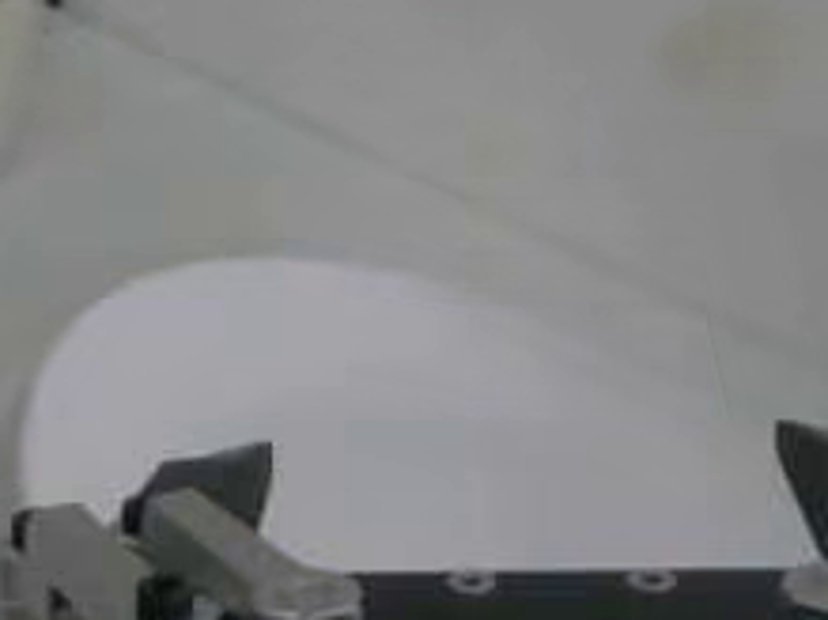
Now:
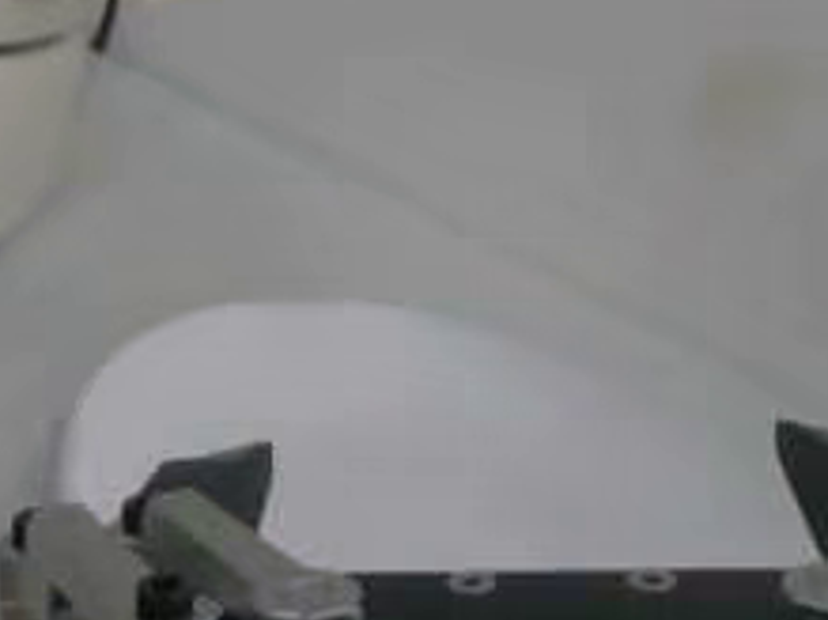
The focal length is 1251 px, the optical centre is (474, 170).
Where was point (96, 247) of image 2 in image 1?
[56, 209]
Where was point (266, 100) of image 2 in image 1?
[231, 57]
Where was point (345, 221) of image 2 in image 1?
[314, 179]
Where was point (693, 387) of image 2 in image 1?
[671, 343]
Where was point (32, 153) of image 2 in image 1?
out of view
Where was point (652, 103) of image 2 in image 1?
[626, 56]
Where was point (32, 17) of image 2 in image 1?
out of view
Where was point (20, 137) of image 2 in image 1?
out of view
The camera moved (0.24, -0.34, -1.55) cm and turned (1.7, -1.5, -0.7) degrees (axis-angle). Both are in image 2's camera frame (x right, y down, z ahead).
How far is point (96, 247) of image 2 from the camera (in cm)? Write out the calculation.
Match in image 1: (56, 209)
Lens distortion: small
Without the rotation = (56, 209) rotated by (-1.7, 1.5, 0.7) degrees = (91, 241)
Parallax in y = 241 − 247 = -6 px, too small to triangulate
Depth by eye ≈ 51.9 cm
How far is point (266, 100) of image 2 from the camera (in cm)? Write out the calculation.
Match in image 1: (231, 57)
Lens distortion: small
Without the rotation = (231, 57) rotated by (-1.7, 1.5, 0.7) degrees = (266, 92)
Parallax in y = 92 − 100 = -8 px, too small to triangulate
Depth by eye ≈ 74.3 cm
